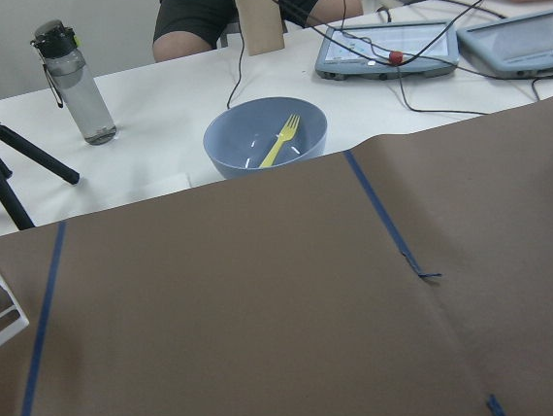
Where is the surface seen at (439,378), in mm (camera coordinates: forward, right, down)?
(382, 138, 145)

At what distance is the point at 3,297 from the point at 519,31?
3.419 ft

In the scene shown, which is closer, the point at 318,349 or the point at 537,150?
the point at 318,349

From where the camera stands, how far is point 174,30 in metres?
1.205

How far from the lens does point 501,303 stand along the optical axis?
0.423m

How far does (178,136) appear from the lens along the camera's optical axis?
2.944 ft

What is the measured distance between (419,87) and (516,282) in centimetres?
55.2

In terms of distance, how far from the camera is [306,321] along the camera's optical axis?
1.448 ft

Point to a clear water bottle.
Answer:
[71,79]

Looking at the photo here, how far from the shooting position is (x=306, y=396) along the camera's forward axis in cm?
38.8

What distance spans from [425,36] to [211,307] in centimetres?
81.0

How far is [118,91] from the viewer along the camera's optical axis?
108.0 cm

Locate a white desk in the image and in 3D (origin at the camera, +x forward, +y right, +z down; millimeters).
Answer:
[162, 105], at (997, -251, -225)

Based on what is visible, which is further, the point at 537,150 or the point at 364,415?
the point at 537,150

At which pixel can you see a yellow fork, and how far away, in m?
(285, 135), 0.754 m

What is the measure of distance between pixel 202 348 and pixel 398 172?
1.053 ft

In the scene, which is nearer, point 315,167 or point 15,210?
point 315,167

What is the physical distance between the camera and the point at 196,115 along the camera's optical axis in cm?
94.7

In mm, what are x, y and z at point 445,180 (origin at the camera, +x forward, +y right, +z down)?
(552, 207, -34)

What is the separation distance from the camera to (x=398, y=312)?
433 mm
